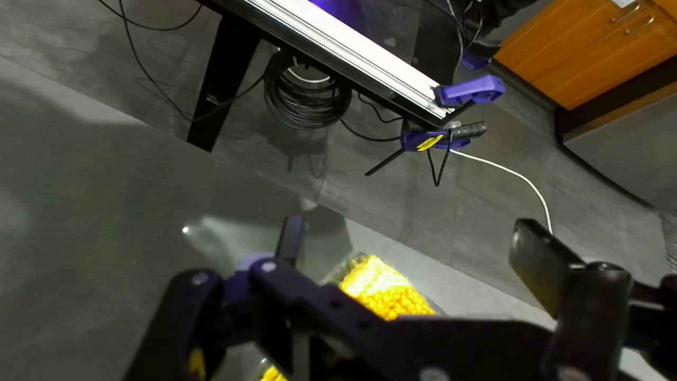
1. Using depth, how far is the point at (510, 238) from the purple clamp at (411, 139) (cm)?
About 137.2 cm, straight-line.
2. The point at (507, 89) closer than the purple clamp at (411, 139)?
no
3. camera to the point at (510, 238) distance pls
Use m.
Maybe 1.743 m.
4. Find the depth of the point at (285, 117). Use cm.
Approximately 67.3 cm.
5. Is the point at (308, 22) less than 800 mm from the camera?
yes
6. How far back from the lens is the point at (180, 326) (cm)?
Around 9.0 cm.
